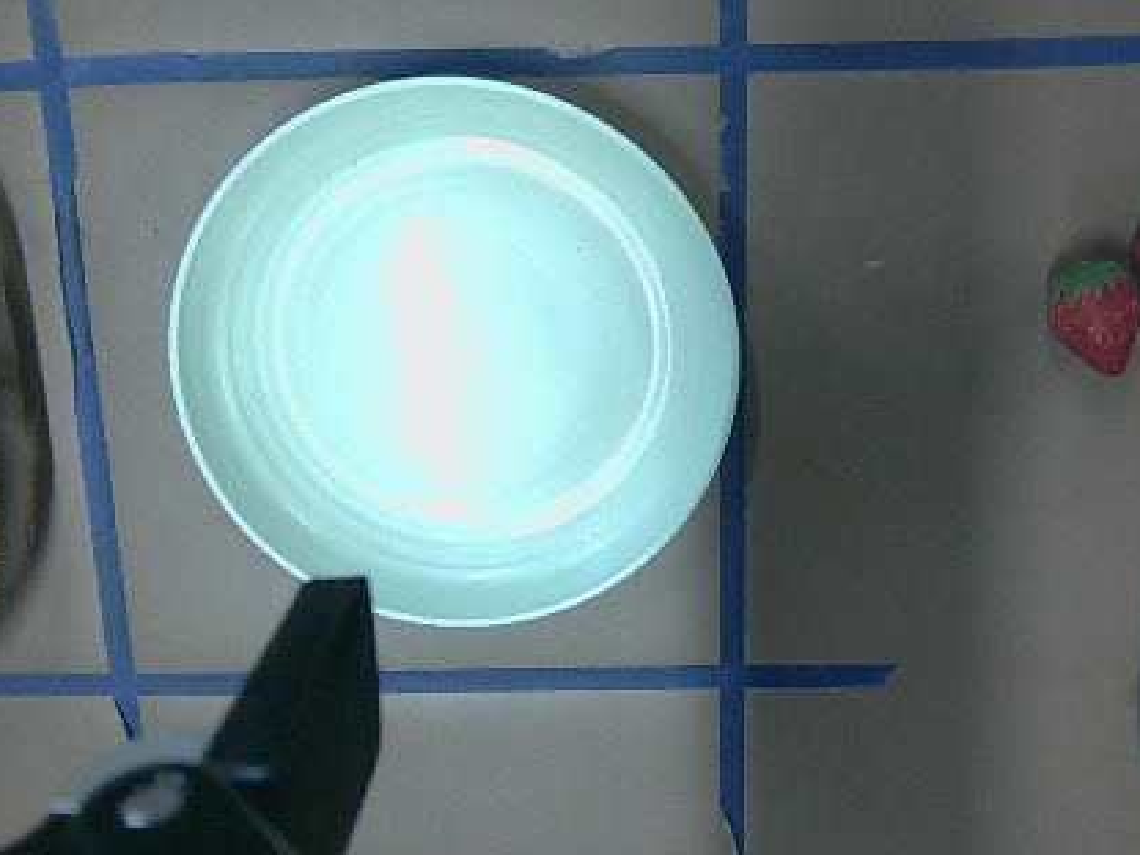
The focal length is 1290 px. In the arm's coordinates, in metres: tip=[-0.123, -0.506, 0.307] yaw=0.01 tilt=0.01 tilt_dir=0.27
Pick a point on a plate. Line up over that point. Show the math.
Plate: pixel (457, 339)
Spot straight below the gripper: (706, 244)
Gap right in the image: about -0.089 m
Gap up in the image: about -0.036 m
Image right, in the arm's axes = (cos(yaw), sin(yaw)) = (cos(0.01), sin(0.01)) = (1.000, 0.010)
Image up, in the arm's axes = (-sin(yaw), cos(yaw)) = (-0.010, 1.000)
Move = gap right * image right + gap up * image up = -0.089 * (1.000, 0.010) + (-0.036) * (-0.010, 1.000) = (-0.089, -0.037) m
Goal = tip + move = (-0.123, -0.506) + (-0.089, -0.037) = (-0.212, -0.543) m
Length of the move = sqrt((-0.089)^2 + (-0.037)^2) = 0.096 m
Lined up before the move (within 0.02 m)? 0.096 >= 0.02, so no
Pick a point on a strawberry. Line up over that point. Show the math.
Strawberry: pixel (1091, 298)
Spot straight below the gripper: (706, 244)
Gap right in the image: about 0.132 m
Gap up in the image: about -0.020 m
Image right, in the arm's axes = (cos(yaw), sin(yaw)) = (cos(0.01), sin(0.01)) = (1.000, 0.010)
Image up, in the arm's axes = (-sin(yaw), cos(yaw)) = (-0.010, 1.000)
Move = gap right * image right + gap up * image up = 0.132 * (1.000, 0.010) + (-0.020) * (-0.010, 1.000) = (0.132, -0.019) m
Goal = tip + move = (-0.123, -0.506) + (0.132, -0.019) = (0.009, -0.525) m
Length of the move = sqrt(0.132^2 + (-0.019)^2) = 0.133 m
Lined up before the move (within 0.02 m)? 0.133 >= 0.02, so no
